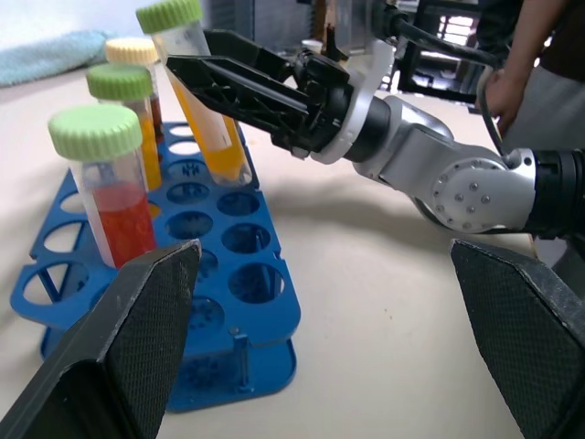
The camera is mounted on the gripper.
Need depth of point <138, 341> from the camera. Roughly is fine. It's about 7 centimeters away.
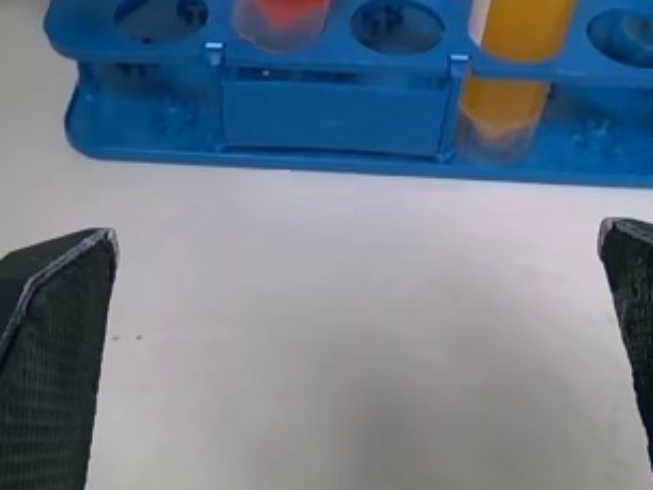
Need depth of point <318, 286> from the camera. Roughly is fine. It's about 24 centimeters away.
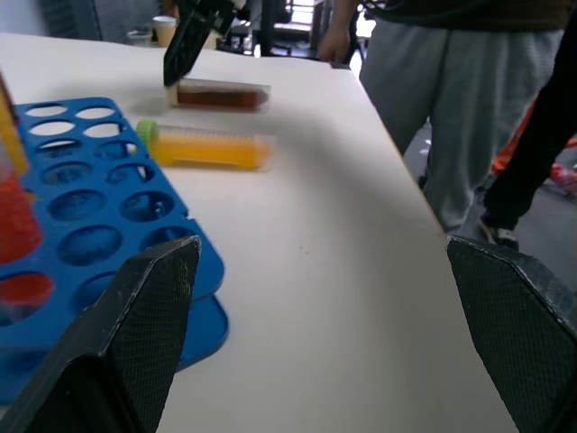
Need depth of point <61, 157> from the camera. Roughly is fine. It's about 22 centimeters away.
